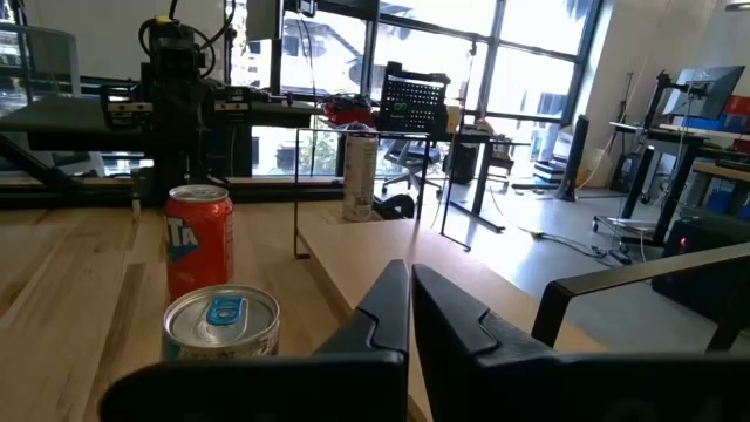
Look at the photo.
[request] tool tip to the red can, distance please
[reply] 12.0 inches
